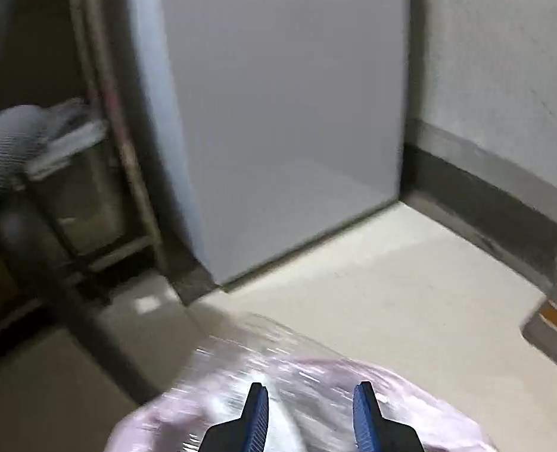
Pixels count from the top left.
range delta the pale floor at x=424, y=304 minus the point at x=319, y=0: 11.3 centimeters
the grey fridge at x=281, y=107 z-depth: 59.5 centimeters
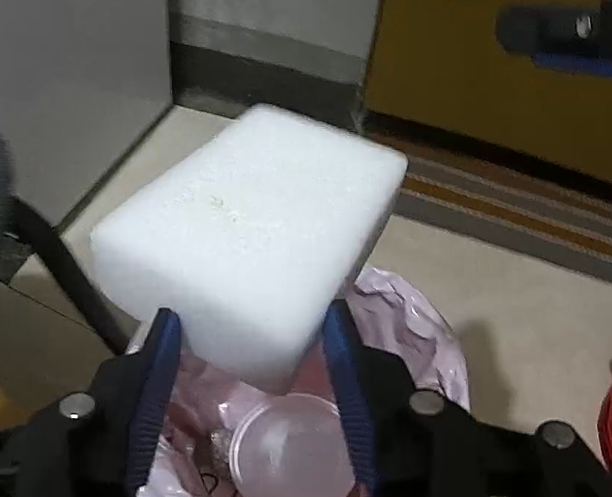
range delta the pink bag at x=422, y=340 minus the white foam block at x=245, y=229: 26.1 centimeters
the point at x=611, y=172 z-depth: 89.6 centimeters
